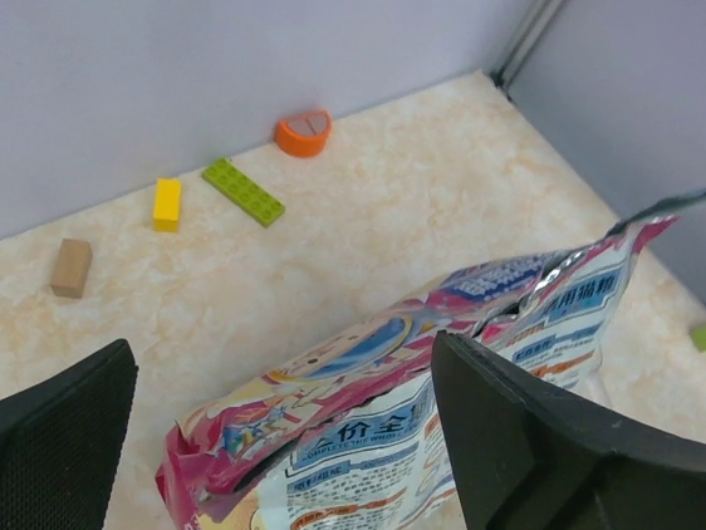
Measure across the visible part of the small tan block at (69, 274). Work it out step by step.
Actual size ≈ 5.6 cm
Endpoints: (64, 297), (78, 240)
Apparent size = √((78 - 64)² + (297 - 240)²) = 59 px
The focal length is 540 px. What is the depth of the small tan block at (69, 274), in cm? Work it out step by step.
Depth = focal length · actual size / apparent size = 540 · 5.6 / 59 = 51.3 cm
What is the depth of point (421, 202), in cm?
64.8
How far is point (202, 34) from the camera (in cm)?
46.9
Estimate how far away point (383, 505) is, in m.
0.293
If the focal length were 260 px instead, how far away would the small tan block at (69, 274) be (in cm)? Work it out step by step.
Depth = focal length · actual size / apparent size = 260 · 5.6 / 59 = 24.7 cm
